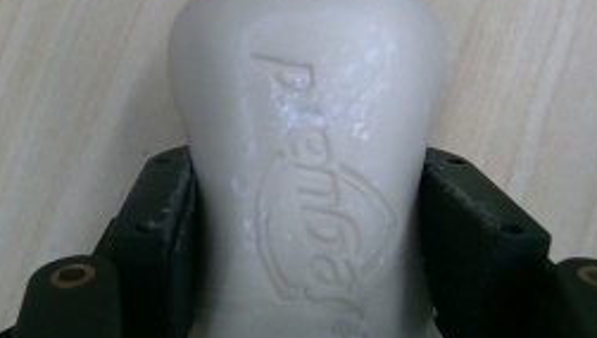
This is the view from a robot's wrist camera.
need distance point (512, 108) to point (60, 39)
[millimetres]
120 mm
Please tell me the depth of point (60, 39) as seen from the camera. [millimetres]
132 mm
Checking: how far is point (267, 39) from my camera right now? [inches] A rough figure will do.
3 in
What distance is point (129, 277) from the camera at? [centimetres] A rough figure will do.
7 cm
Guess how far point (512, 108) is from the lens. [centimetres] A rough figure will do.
14 cm
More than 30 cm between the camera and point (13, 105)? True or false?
False
